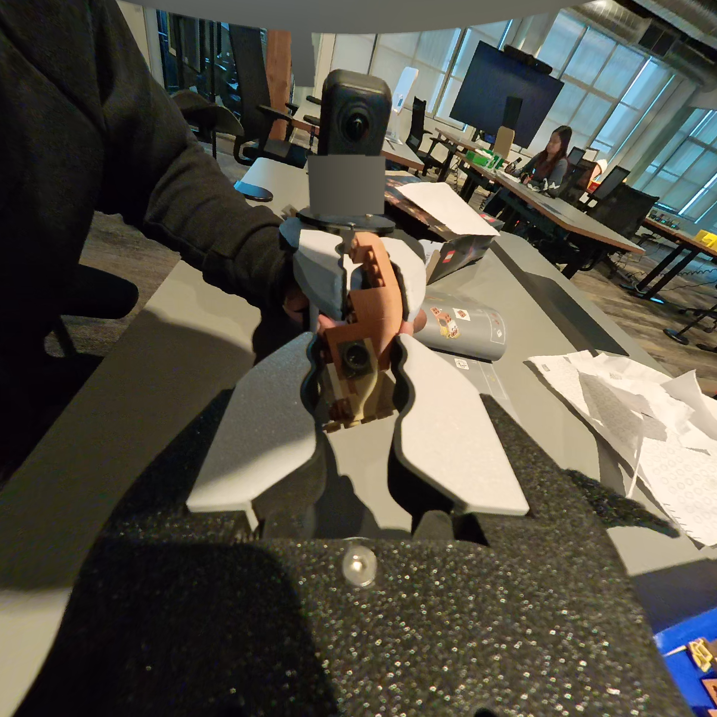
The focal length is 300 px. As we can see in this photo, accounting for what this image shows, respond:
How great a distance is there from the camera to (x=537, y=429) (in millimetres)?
310

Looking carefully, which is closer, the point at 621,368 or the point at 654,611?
the point at 654,611

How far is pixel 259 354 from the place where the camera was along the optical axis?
0.27 metres

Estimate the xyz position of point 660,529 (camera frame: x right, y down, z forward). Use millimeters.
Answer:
(226, 128, 225)

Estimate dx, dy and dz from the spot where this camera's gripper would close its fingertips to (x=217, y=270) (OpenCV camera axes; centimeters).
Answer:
(-14.8, -8.2, 17.2)

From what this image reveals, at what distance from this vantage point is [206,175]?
321 mm

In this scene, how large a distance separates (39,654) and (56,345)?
128.0 centimetres

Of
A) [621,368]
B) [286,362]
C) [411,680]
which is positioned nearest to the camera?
[411,680]

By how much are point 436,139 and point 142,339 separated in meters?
4.85

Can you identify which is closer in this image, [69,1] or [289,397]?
[289,397]

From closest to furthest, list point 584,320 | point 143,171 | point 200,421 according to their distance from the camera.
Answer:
point 200,421 → point 143,171 → point 584,320

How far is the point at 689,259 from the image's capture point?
11.464 feet

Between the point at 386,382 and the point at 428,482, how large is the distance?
0.206 ft

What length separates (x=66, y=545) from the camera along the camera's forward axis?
0.15 m

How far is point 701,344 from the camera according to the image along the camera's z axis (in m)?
3.19

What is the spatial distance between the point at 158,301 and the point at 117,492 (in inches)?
7.12

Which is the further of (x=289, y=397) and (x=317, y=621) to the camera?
(x=289, y=397)

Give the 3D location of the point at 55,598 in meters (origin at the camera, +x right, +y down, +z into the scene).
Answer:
(-0.137, 0.108, 0.135)

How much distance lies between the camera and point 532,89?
170.61 inches

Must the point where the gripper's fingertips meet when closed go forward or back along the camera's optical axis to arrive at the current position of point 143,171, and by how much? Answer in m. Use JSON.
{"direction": "forward", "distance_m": 0.150}

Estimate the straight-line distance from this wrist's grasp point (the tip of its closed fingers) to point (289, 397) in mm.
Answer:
62

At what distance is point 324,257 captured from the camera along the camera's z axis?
0.16 m

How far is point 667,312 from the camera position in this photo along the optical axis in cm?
381.3

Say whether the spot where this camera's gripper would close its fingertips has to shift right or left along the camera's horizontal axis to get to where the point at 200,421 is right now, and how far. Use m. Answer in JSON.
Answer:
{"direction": "left", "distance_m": 0.042}

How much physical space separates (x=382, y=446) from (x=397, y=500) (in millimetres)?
168

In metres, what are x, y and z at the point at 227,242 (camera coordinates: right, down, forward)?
(-0.132, -0.117, 0.303)

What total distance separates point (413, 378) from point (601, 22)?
786.8 cm
